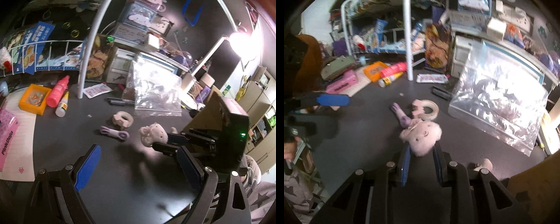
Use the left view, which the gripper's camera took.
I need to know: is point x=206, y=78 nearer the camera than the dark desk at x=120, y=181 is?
No.
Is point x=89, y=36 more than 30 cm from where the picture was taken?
No.
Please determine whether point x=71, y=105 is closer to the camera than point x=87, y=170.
No.
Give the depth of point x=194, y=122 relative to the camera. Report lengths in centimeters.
Approximately 28.6 cm.
